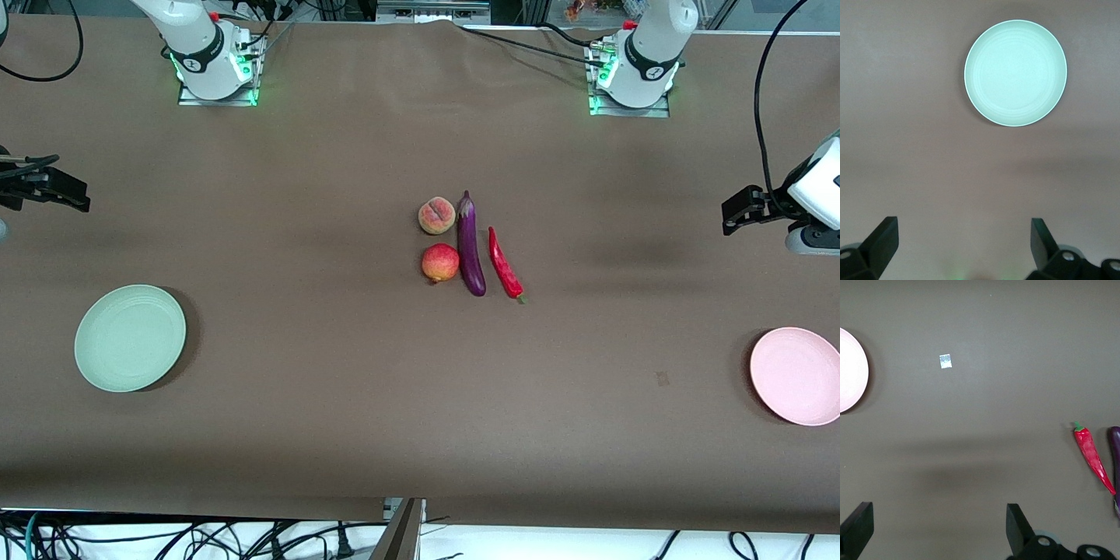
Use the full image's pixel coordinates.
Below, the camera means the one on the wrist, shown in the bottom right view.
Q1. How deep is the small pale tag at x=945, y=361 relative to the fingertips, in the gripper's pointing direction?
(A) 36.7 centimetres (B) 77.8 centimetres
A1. A

